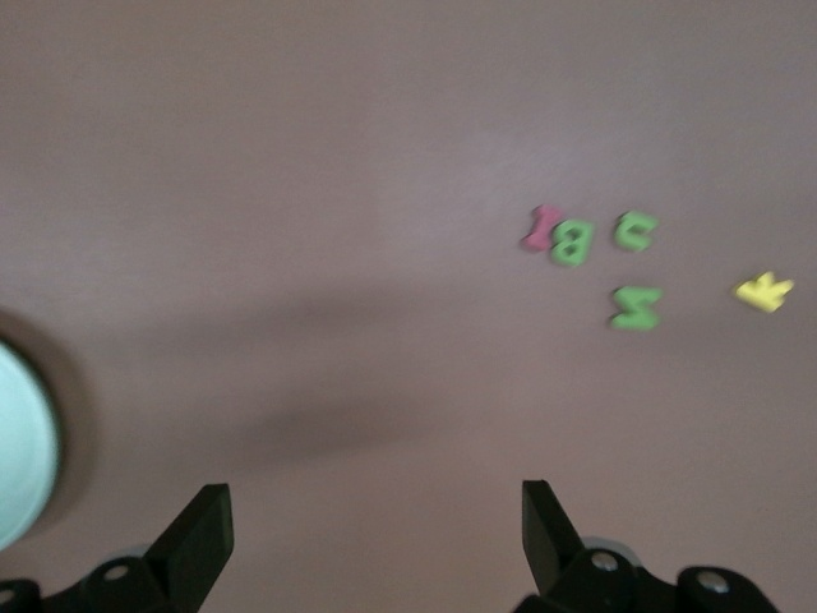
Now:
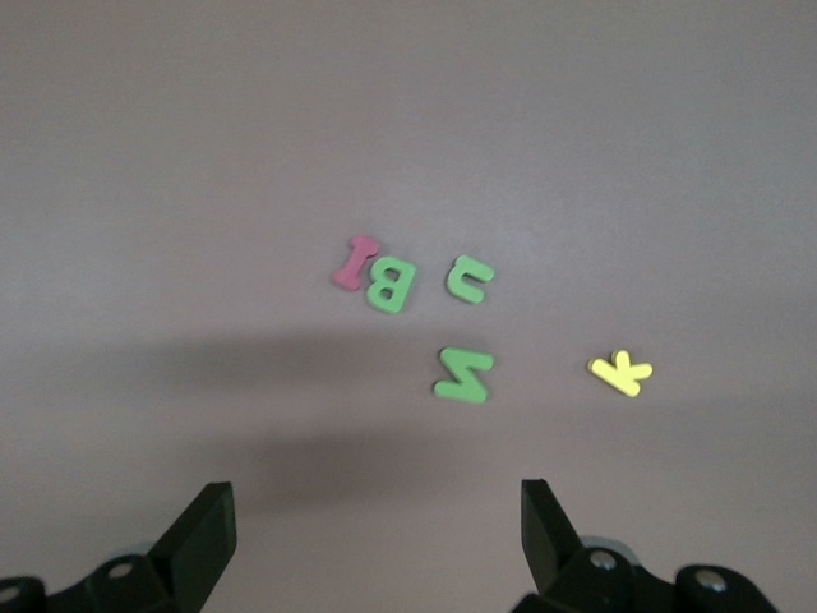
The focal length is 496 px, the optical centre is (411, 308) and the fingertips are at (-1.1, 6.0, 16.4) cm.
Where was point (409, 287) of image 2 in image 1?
[587, 243]
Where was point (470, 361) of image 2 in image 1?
[641, 296]
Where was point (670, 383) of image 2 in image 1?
[811, 293]
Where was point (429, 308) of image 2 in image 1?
[605, 257]
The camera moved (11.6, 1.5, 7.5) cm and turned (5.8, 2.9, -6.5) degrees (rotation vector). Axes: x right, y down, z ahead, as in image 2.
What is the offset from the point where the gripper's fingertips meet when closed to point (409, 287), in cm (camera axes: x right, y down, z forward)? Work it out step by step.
Same point in image 1: (587, 243)
Lens distortion: small
Without the rotation = (587, 243) rotated by (-5.8, -2.9, 6.5) degrees = (562, 313)
Disparity in x = 562 - 409 = 153 px
Pixels from centre = 562 - 411 = 151 px
Depth = (focal length * move right - pixels from centre * move ahead) / disparity = (496 * 11.6 - 151 * 7.5) / 153 = (5753.6 - 1132.5) / 153 = 4621.1 / 153 = 30.2 cm
Right of the camera = (x - centre x) * depth / focal length = (409 - 411) * 30.2 / 496 = -0.1 cm
Down from the camera = (y - centre y) * depth / focal length = (287 - 308) * 30.2 / 496 = -1.3 cm
From the fingertips = (right, down, depth) - fingertips = (-0.1, -1.3, 30.2) - (-1.1, 6.0, 16.4) = (1.0, -7.3, 13.8) cm
Between the fingers? no
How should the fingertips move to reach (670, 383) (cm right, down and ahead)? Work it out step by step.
Same point in image 1: (811, 293)
Lens distortion: small
Without the rotation = (811, 293) rotated by (-5.8, -2.9, 6.5) degrees = (770, 385)
Disparity in x = 770 - 670 = 100 px
Pixels from centre = 770 - 411 = 359 px
Depth = (focal length * move right - pixels from centre * move ahead) / disparity = (496 * 11.6 - 359 * 7.5) / 100 = (5753.6 - 2692.5) / 100 = 3061.1 / 100 = 30.6 cm
Right of the camera ≈ 16.2 cm
Down from the camera ≈ 4.7 cm
From the fingertips = (right, down, depth) - fingertips = (16.2, 4.7, 30.6) - (-1.1, 6.0, 16.4) = (17.3, -1.3, 14.2) cm
Between the fingers? no
